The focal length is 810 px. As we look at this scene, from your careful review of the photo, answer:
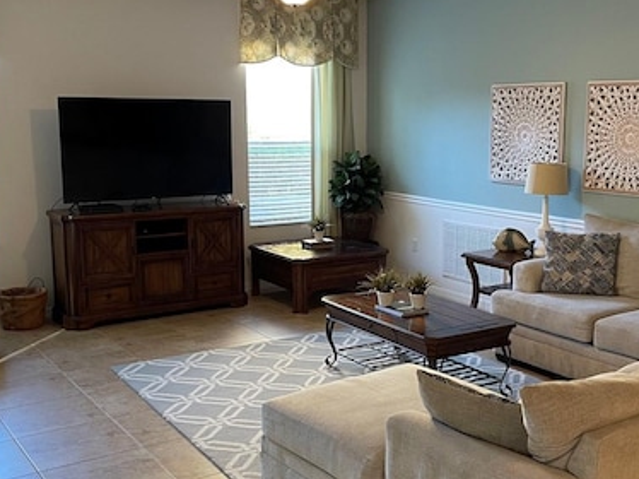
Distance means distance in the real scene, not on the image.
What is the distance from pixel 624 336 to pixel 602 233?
1073 mm

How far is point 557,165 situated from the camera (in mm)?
5745

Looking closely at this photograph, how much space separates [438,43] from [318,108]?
1.33 metres

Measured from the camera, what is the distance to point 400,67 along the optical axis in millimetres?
7531

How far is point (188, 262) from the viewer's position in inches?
264

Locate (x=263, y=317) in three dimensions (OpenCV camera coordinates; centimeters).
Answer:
(-45, 64, 666)

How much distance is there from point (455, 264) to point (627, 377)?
4.69 m

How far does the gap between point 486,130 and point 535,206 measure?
819mm

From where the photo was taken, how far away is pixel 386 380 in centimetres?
351

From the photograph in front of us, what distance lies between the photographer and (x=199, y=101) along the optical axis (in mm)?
6765

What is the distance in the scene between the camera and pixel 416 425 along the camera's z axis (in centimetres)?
257

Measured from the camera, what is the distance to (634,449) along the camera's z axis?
2249 millimetres

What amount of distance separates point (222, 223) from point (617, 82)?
10.7 feet

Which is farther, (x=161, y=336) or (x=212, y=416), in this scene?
(x=161, y=336)

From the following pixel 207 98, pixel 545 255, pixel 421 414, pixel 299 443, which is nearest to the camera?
pixel 421 414

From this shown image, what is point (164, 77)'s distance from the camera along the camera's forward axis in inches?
275

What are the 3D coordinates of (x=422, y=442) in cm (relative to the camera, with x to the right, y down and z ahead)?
(33, 64, 253)

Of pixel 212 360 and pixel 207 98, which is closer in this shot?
pixel 212 360

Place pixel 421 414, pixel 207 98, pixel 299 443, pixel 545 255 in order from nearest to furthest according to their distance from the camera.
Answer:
pixel 421 414 < pixel 299 443 < pixel 545 255 < pixel 207 98

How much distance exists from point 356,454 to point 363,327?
2.01 m

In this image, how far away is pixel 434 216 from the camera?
7.26 m

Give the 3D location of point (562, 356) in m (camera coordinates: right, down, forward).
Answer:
(1.47, 0.71, 4.82)
